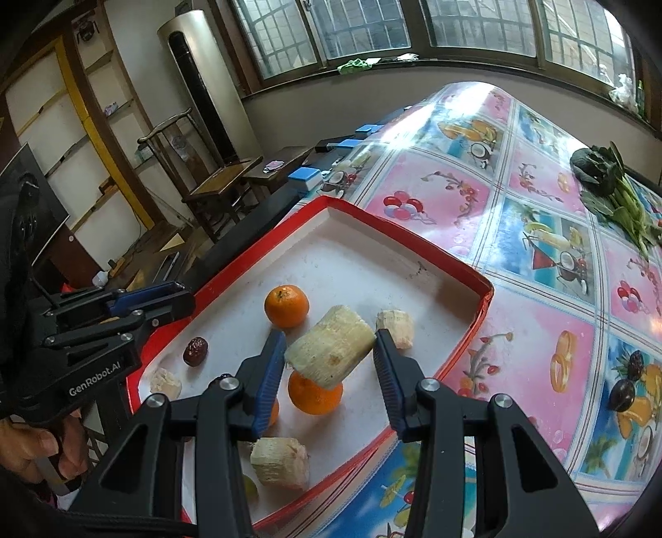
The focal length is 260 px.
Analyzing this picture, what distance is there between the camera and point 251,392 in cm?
7.4

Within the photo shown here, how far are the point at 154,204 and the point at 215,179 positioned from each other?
600 millimetres

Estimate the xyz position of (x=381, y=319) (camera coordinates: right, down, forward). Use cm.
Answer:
(3.7, 3.2, 17.1)

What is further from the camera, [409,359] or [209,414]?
[409,359]

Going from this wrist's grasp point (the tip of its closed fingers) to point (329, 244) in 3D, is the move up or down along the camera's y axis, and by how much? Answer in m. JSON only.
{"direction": "up", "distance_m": 0.065}

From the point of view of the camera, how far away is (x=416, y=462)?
122 mm

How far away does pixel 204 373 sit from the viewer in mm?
201

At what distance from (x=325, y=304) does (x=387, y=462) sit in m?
0.137

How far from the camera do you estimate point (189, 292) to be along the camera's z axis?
0.157 metres

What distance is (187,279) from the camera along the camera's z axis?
306 millimetres

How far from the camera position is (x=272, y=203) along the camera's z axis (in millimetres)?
370

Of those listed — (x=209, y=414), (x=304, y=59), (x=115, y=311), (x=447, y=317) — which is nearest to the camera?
(x=209, y=414)

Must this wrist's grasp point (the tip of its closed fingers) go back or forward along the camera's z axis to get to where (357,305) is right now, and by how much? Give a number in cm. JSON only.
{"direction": "forward", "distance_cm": 8.0}

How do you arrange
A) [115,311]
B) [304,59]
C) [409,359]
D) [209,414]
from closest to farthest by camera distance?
[209,414], [409,359], [115,311], [304,59]

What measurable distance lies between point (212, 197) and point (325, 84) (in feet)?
3.052

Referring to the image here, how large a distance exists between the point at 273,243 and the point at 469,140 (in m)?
0.306

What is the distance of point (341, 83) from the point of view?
3.758ft

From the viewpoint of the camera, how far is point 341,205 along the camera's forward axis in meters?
0.258

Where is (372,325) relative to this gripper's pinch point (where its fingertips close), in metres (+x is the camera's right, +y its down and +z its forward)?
(0.034, 0.005, 0.064)

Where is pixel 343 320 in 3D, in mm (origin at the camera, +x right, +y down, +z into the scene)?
(7, 21, 111)

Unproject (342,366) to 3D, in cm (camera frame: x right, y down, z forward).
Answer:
(0.6, 4.0, 10.4)

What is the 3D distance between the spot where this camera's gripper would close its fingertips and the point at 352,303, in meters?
0.086

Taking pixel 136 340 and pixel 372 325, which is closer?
pixel 136 340

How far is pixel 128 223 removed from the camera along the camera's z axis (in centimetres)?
144.2

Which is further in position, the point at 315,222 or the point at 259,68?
the point at 259,68

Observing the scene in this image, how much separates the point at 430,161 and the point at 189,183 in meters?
1.550

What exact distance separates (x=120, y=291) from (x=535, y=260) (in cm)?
35.5
